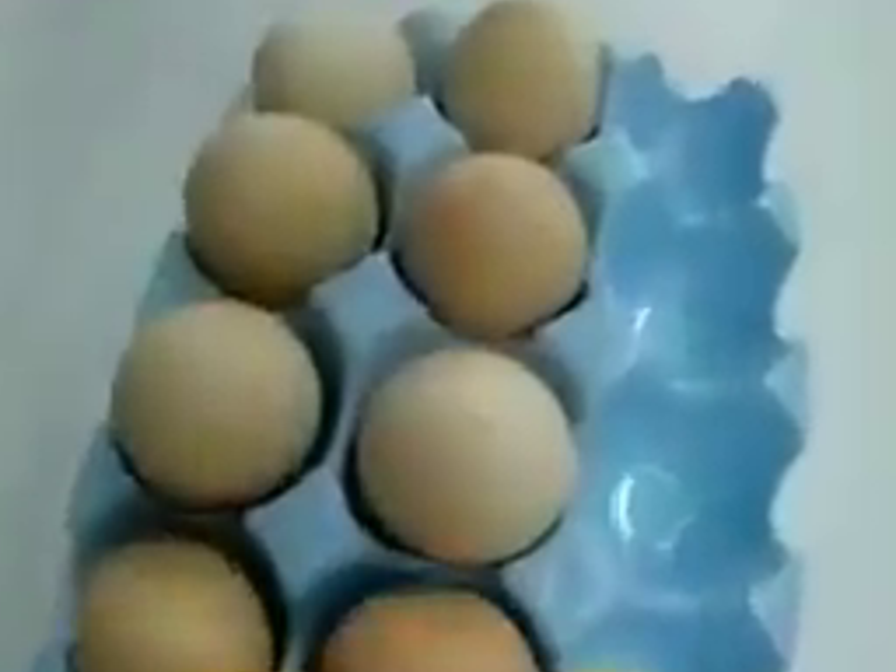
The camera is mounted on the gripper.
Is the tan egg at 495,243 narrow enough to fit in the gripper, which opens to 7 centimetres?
yes

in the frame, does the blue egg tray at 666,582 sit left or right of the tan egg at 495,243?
right

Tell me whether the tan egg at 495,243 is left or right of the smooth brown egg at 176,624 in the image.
right

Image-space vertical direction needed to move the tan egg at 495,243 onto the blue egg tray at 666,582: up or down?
down

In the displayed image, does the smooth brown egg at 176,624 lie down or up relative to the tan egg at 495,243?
down

